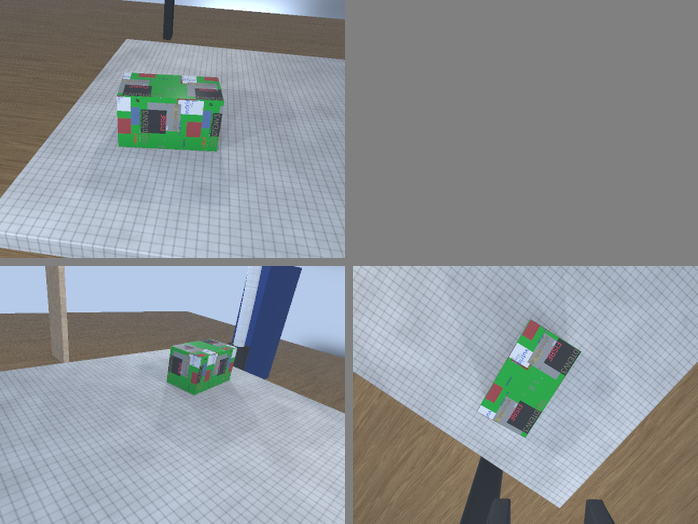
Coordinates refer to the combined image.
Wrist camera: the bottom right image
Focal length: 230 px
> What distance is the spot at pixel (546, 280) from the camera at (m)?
Somewhere near 0.406m.
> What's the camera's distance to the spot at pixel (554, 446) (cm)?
48.5cm.
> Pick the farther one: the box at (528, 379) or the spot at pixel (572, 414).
Farther: the spot at pixel (572, 414)
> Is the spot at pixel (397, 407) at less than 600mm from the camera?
No
